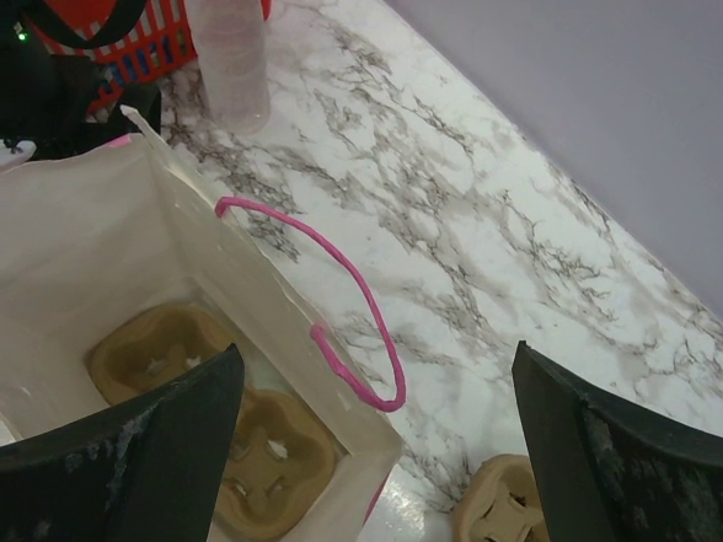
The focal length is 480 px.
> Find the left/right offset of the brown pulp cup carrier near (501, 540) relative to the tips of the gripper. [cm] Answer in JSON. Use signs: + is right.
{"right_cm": 10.1}
